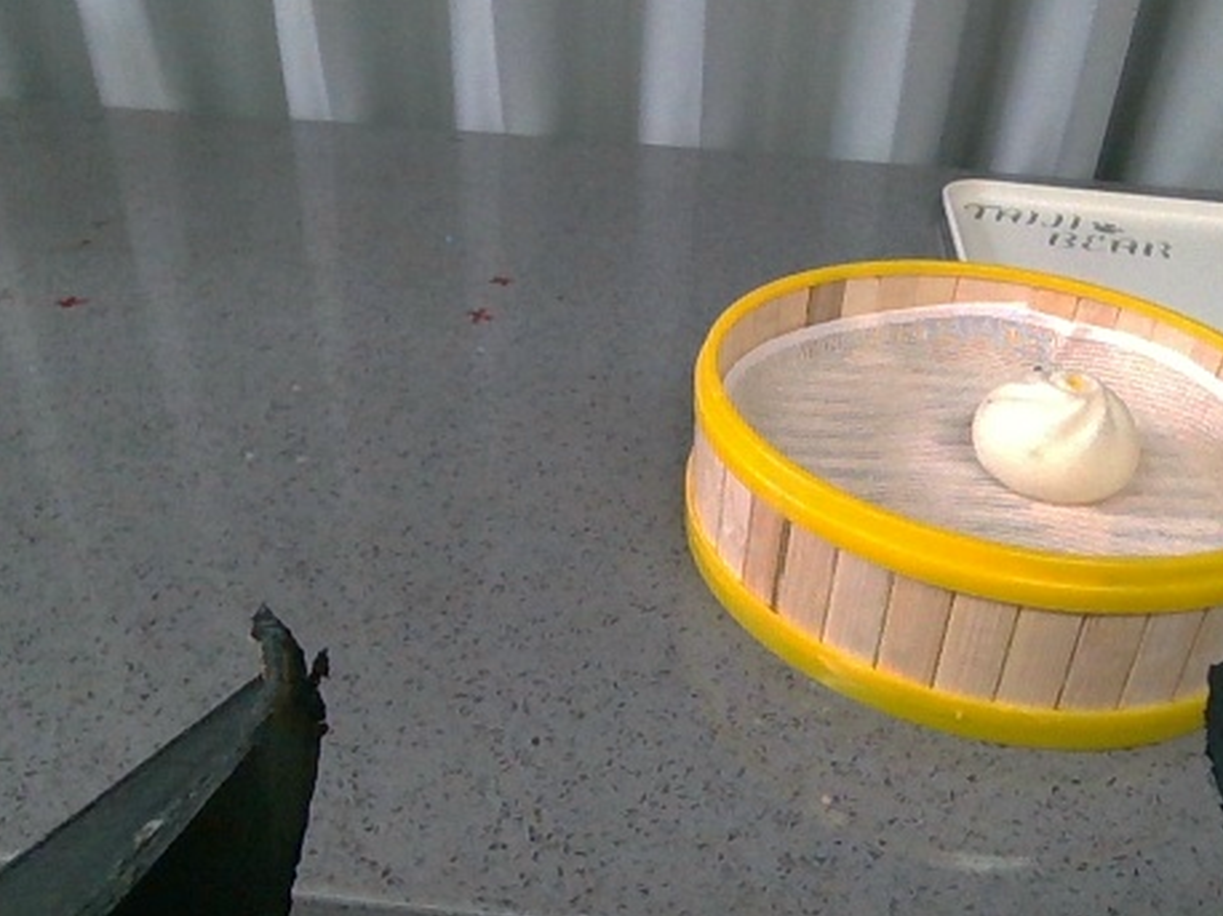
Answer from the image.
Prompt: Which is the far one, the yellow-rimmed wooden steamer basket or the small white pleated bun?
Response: small white pleated bun

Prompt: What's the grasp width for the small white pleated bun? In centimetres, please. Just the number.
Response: 5.9

